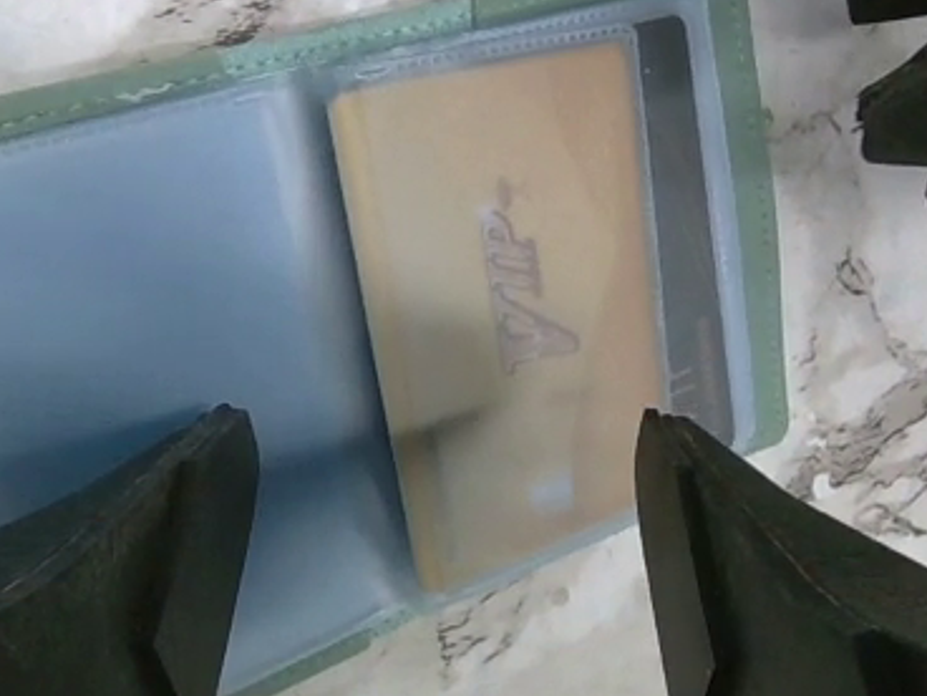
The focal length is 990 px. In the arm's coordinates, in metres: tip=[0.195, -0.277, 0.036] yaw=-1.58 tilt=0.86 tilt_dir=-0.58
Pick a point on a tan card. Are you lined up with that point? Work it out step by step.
Tan card: pixel (492, 175)
Going straight down, the gripper lands at: (399, 414)
Offset right in the image ≈ 0.017 m
Offset up in the image ≈ 0.038 m
Image right, in the arm's axes = (cos(yaw), sin(yaw)) = (cos(-1.58), sin(-1.58)) = (-0.009, -1.000)
Image up, in the arm's axes = (-sin(yaw), cos(yaw)) = (1.000, -0.009)
Move = offset right · image right + offset up · image up = 0.017 · (-0.009, -1.000) + 0.038 · (1.000, -0.009) = (0.038, -0.017) m
Goal = tip + move = (0.195, -0.277) + (0.038, -0.017) = (0.233, -0.294) m
Length of the move = √(0.038² + (-0.017)²) = 0.042 m
Lined up (within 0.02 m)? 0.042 ≥ 0.02, so no
